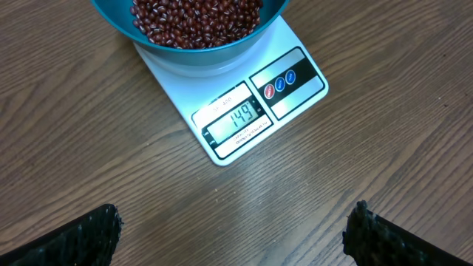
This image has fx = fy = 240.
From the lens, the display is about 24.6 centimeters away.
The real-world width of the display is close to 2.0 centimeters.
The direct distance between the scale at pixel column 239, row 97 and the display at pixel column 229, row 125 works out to 3.1 centimeters.
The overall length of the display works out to 5.1 centimeters.
